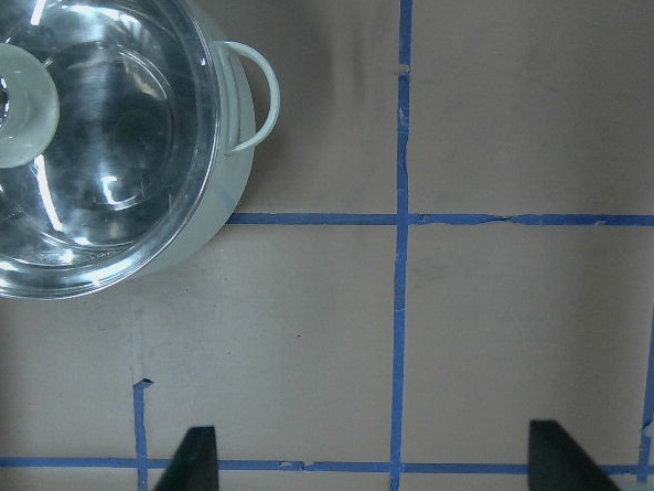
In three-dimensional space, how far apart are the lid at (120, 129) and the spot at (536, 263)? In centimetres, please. ~37.5 cm
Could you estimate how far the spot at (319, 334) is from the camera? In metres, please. ~0.473 m
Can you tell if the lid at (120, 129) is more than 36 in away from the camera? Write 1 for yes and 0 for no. 0
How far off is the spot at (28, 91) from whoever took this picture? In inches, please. ~11.0 in
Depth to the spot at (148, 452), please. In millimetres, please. ~494 mm
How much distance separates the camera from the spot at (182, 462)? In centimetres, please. ~12.4 cm
